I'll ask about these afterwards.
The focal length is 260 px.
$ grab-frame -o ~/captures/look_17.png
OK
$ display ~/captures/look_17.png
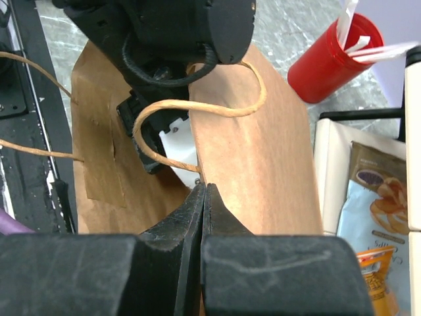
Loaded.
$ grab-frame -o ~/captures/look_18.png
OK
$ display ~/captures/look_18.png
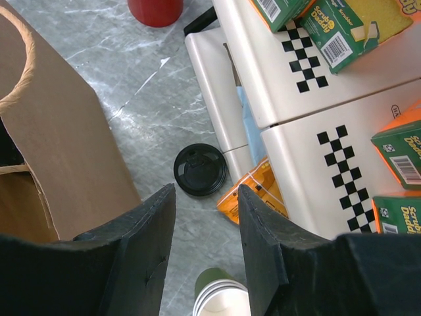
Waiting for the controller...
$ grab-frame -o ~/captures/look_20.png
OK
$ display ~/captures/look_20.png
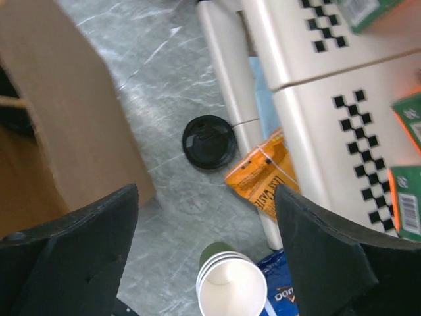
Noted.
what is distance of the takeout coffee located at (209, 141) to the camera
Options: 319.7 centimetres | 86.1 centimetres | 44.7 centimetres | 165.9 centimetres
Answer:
44.7 centimetres
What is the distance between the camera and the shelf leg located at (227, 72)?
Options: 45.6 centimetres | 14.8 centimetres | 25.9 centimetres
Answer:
45.6 centimetres
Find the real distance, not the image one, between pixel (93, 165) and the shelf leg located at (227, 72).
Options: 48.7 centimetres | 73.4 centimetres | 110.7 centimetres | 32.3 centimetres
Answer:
32.3 centimetres
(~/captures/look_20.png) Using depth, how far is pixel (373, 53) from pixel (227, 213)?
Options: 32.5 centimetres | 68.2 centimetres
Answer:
32.5 centimetres
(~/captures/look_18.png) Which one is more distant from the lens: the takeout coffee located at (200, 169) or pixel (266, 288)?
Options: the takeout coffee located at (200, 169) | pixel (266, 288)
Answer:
the takeout coffee located at (200, 169)
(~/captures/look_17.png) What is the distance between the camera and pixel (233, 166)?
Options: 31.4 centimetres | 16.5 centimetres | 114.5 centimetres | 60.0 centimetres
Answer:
16.5 centimetres
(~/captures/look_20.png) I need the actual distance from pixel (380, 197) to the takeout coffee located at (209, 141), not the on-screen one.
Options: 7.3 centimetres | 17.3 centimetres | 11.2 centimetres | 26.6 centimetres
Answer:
26.6 centimetres
